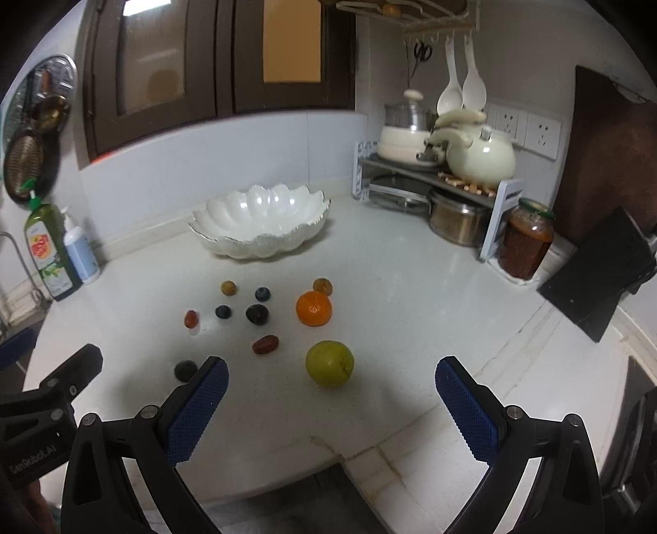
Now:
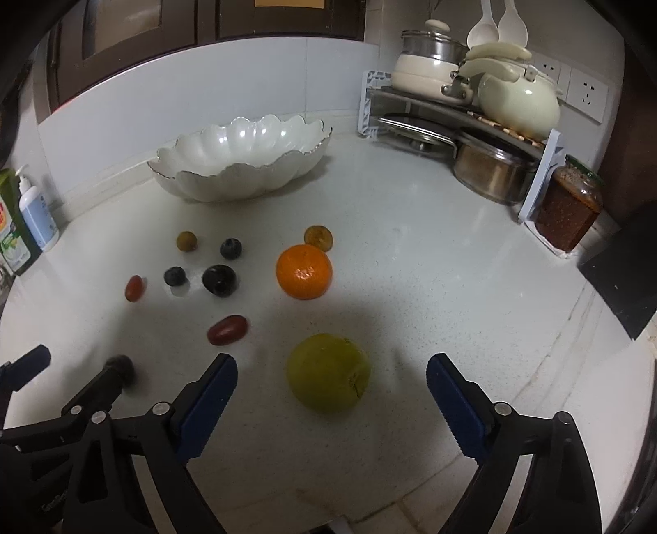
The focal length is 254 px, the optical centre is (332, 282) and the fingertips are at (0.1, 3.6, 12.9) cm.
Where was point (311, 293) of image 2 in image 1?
[319, 322]
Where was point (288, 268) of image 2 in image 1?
[304, 305]
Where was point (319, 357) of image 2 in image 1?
[322, 353]
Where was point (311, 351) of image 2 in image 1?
[318, 350]
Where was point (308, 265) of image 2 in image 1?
[316, 304]
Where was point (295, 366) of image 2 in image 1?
[309, 360]
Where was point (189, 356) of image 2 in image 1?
[238, 361]
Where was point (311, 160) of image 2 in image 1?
[316, 228]
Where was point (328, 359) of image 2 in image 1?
[327, 353]
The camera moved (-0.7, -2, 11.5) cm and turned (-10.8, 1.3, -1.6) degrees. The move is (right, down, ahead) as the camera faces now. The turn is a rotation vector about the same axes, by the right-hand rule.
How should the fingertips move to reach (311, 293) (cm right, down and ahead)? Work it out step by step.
Same point in image 1: (319, 322)
Lens distortion: small
With the camera's turn undone = (319, 322) rotated by (10.8, -1.3, 1.6) degrees = (313, 273)
Disparity in y = 273 - 293 = -20 px
Pixels from centre = 273 - 282 = -9 px
Depth = (focal length · move down - pixels from centre · move ahead) / disparity = (254 · (-2) - (-9) · 11.5) / (-20) = (-508 - (-103.5)) / (-20) = -404.5 / (-20) = 20.2 cm
Right of the camera = (x - centre x) · depth / focal length = (311 - 332) · 20.2 / 254 = -1.7 cm
Down from the camera = (y - centre y) · depth / focal length = (293 - 282) · 20.2 / 254 = 0.9 cm
Offset = (right, down, depth) - fingertips = (-1.7, 0.9, 20.2) - (0.1, 3.6, 12.9) = (-1.8, -2.7, 7.3) cm
Would closing now pinch that exact spot? no
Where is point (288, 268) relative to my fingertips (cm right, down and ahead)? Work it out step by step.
Same point in image 1: (304, 305)
Lens distortion: too large to triangulate
Depth ≈ 19.2 cm
Right of the camera = (x - centre x) · depth / focal length = (288 - 332) · 19.2 / 254 = -3.3 cm
Down from the camera = (y - centre y) · depth / focal length = (268 - 282) · 19.2 / 254 = -1.1 cm
Offset = (right, down, depth) - fingertips = (-3.3, -1.1, 19.2) - (0.1, 3.6, 12.9) = (-3.4, -4.7, 6.3) cm
Would closing now pinch that exact spot? no
